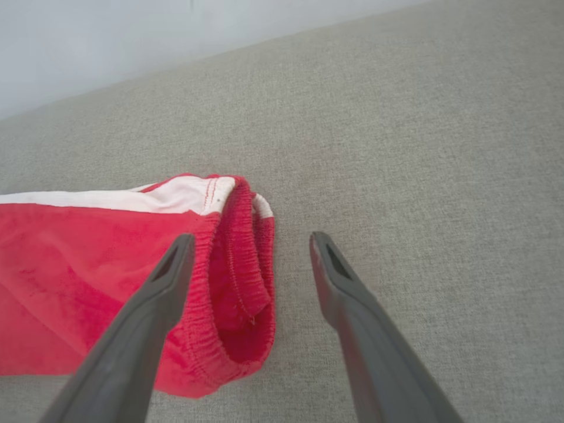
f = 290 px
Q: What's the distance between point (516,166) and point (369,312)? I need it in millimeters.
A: 188
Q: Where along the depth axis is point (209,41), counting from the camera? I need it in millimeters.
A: 465
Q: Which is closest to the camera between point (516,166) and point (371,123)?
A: point (516,166)
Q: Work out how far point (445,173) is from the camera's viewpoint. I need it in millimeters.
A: 202
